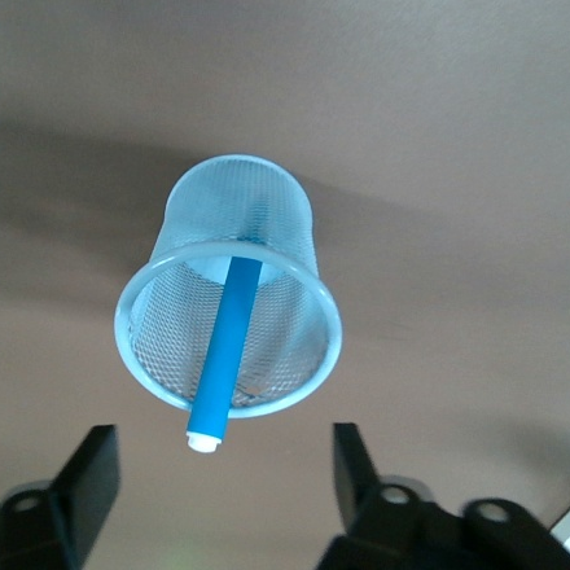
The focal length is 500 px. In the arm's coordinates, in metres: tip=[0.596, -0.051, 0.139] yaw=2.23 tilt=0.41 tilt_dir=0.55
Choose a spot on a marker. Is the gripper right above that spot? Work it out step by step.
Marker: pixel (226, 353)
Going straight down, the gripper lands at: (236, 342)
Offset right in the picture ≈ -0.004 m
Offset up in the picture ≈ -0.003 m
Picture right, in the arm's axes = (cos(yaw), sin(yaw)) = (cos(2.23), sin(2.23)) = (-0.612, 0.790)
Picture up, in the arm's axes = (-sin(yaw), cos(yaw)) = (-0.790, -0.612)
Move = offset right * picture right + offset up * picture up = -0.004 * (-0.612, 0.790) + (-0.003) * (-0.790, -0.612) = (0.005, -0.001) m
Goal = tip + move = (0.596, -0.051) + (0.005, -0.001) = (0.601, -0.052) m
Length of the move = sqrt(0.005^2 + (-0.001)^2) = 0.005 m
Lined up (within 0.02 m)? 0.005 < 0.02, so yes
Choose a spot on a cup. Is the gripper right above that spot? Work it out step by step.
Cup: pixel (261, 227)
Going straight down, the gripper lands at: (236, 342)
Offset right in the picture ≈ 0.011 m
Offset up in the picture ≈ 0.045 m
Picture right, in the arm's axes = (cos(yaw), sin(yaw)) = (cos(2.23), sin(2.23)) = (-0.612, 0.790)
Picture up, in the arm's axes = (-sin(yaw), cos(yaw)) = (-0.790, -0.612)
Move = offset right * picture right + offset up * picture up = 0.011 * (-0.612, 0.790) + 0.045 * (-0.790, -0.612) = (-0.042, -0.019) m
Goal = tip + move = (0.596, -0.051) + (-0.042, -0.019) = (0.554, -0.070) m
Length of the move = sqrt((-0.042)^2 + (-0.019)^2) = 0.046 m
Lined up (within 0.02 m)? 0.046 >= 0.02, so no
